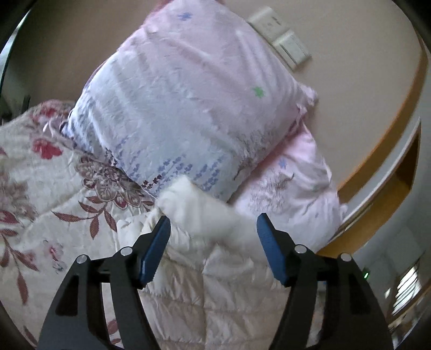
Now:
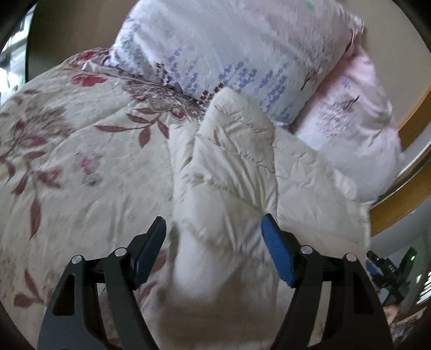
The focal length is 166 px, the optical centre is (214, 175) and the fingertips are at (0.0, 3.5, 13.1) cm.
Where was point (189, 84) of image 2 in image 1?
[132, 173]
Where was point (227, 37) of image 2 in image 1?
[169, 131]
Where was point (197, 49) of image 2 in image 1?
[141, 140]
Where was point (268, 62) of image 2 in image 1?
[203, 157]
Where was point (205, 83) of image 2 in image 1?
[145, 174]
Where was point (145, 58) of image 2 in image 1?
[96, 137]
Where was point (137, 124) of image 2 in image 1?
[88, 214]
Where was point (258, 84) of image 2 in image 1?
[193, 177]
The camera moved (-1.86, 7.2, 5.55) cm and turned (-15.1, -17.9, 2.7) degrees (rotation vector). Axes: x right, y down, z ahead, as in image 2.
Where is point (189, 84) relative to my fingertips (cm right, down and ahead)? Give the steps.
Match in image 1: (132, 173)
Lens distortion: too large to triangulate
Depth ~ 23.8 cm
Right of the camera ~ -4.1 cm
Down from the camera ~ -14.7 cm
From the fingertips = (right, down, depth) - fingertips = (-4.1, -14.7, 23.8) - (0.0, 3.5, 13.1) = (-4.1, -18.2, 10.7) cm
If I closed now, would that point be between the fingertips? no
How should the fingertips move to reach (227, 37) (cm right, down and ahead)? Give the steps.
Match in image 1: (169, 131)
Lens distortion: too large to triangulate
Depth ~ 18.6 cm
Right of the camera ~ 1.9 cm
Down from the camera ~ -20.7 cm
From the fingertips = (right, down, depth) - fingertips = (1.9, -20.7, 18.6) - (0.0, 3.5, 13.1) = (1.9, -24.2, 5.5) cm
If I closed now, would that point be between the fingertips? no
